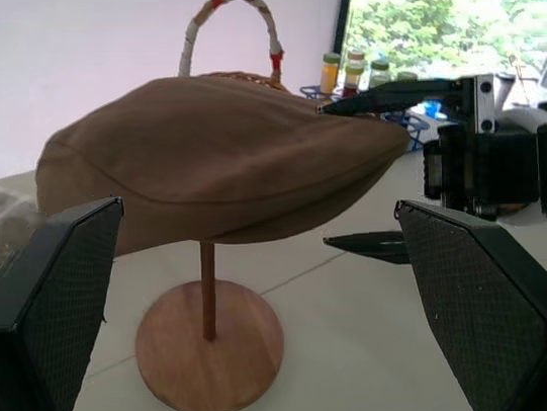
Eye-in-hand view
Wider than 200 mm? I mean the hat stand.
no

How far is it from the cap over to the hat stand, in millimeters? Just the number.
229

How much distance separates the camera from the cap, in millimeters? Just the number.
204

